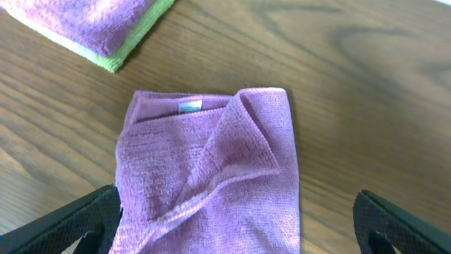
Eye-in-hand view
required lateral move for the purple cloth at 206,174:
Left.
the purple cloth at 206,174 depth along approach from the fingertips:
9 centimetres.
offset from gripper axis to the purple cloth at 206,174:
2 centimetres left; 5 centimetres down.
